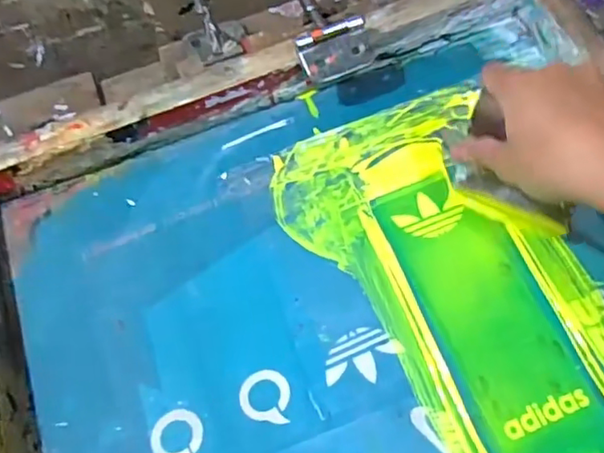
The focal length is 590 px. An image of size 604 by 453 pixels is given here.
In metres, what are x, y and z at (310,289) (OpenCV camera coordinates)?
(0.007, 0.047, 0.449)

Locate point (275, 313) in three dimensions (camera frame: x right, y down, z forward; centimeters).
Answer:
(-1.9, 6.5, 44.5)

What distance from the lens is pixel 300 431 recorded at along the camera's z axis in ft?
1.304

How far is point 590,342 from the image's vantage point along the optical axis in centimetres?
39.3

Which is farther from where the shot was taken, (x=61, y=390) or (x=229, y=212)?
(x=229, y=212)

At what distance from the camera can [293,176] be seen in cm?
49.5

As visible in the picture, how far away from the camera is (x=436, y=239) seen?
0.452 metres

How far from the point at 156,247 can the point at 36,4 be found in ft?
0.862

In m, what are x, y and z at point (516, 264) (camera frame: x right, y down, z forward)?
(0.161, 0.028, 0.430)

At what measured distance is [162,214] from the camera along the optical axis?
49.9 centimetres

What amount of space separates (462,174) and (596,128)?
134 mm

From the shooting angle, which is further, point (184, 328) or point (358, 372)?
point (184, 328)

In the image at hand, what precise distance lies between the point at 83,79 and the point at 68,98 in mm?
24

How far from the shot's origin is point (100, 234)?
0.500m

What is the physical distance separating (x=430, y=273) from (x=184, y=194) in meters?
0.212

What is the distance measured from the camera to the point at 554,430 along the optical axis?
370 millimetres

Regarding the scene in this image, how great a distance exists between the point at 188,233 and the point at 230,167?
0.219ft

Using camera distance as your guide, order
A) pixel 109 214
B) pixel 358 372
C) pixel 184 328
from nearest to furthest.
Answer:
pixel 358 372 < pixel 184 328 < pixel 109 214

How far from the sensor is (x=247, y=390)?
0.417 metres

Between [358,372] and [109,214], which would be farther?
[109,214]

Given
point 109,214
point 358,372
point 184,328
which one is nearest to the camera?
point 358,372

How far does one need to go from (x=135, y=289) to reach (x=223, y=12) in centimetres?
31.2

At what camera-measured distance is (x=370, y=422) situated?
0.393 m
